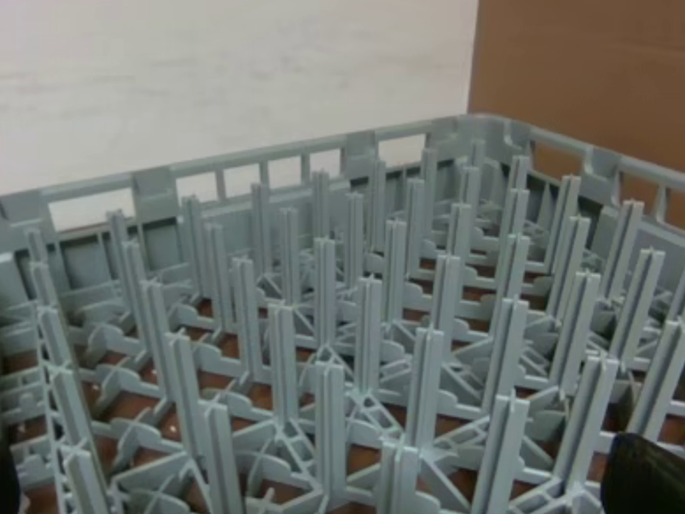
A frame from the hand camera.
I need to know which of the surface at (194, 14) and the surface at (210, 421) is farther from the camera. -> surface at (194, 14)
Which of the surface at (335, 192) or the surface at (516, 271) is the shorter distance from the camera? -> surface at (516, 271)
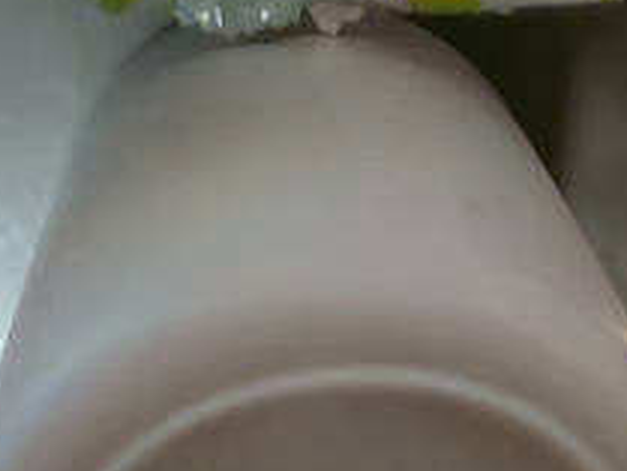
I need to know which of the surface at (550, 136) and the surface at (304, 238) is farther from the camera. -> surface at (550, 136)
Which of the surface at (151, 25) or the surface at (490, 247) is the shorter distance from the camera? -> surface at (490, 247)
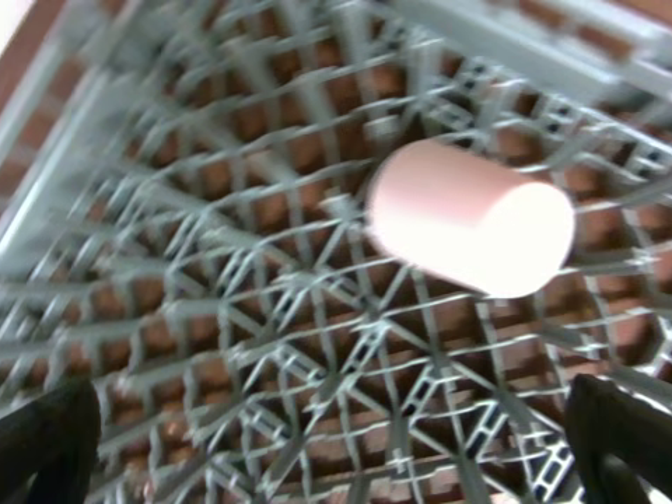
I need to know which of the surface at (45, 458) and the surface at (564, 98) is farther from the camera. -> surface at (564, 98)
Which of the surface at (129, 195) or the surface at (444, 161) is the shorter distance from the camera? -> surface at (444, 161)
